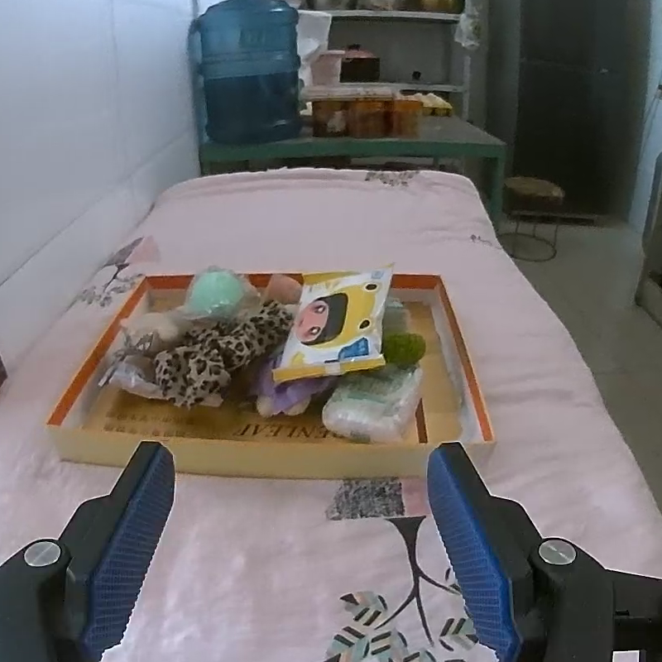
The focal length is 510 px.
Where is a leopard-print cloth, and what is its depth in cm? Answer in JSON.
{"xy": [200, 366], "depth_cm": 34.3}
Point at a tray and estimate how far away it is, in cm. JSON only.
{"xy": [265, 448], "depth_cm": 30.2}
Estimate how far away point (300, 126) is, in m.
1.336
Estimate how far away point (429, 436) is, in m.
0.345
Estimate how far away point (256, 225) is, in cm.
70.5
